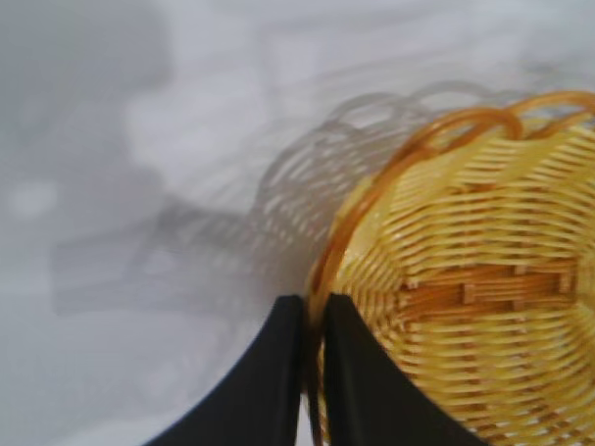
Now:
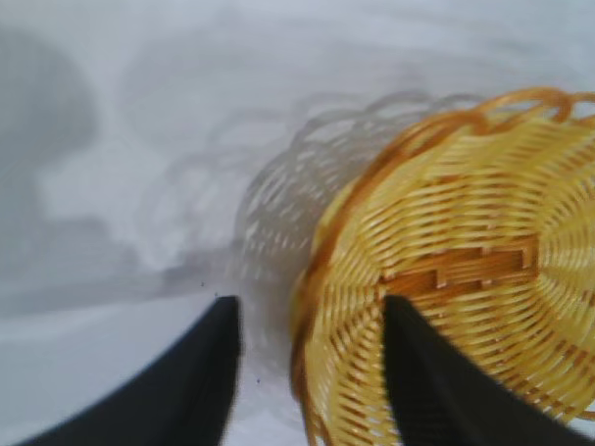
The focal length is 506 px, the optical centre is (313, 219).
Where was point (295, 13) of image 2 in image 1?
[396, 145]
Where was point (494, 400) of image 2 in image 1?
on the gripper
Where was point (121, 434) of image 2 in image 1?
on the gripper
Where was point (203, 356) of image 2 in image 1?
on the gripper
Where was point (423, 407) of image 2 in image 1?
on the gripper
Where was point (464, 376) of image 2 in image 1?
on the gripper
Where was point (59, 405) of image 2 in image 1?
out of view
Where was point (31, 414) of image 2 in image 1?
out of view
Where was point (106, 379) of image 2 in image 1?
out of view
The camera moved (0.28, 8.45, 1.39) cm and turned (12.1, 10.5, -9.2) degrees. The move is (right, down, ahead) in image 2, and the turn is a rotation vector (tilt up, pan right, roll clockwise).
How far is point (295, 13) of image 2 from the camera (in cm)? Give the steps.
Match in image 1: (396, 145)
Lens distortion: small
Without the rotation = (396, 145) rotated by (-12.1, -10.5, 9.2) degrees = (304, 259)
Disparity in y = 259 - 13 = 246 px
Pixels from centre = 259 - 219 = 40 px
Depth = (focal length · move down - pixels from centre · move ahead) / disparity = (506 · 8.45 - 40 · 1.39) / 246 = (4275.7 - 55.6) / 246 = 4220.1 / 246 = 17.2 cm
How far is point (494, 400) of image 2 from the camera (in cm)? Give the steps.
Match in image 1: it moves with the camera, so can't triangulate
Depth by eye ≈ 7.8 cm
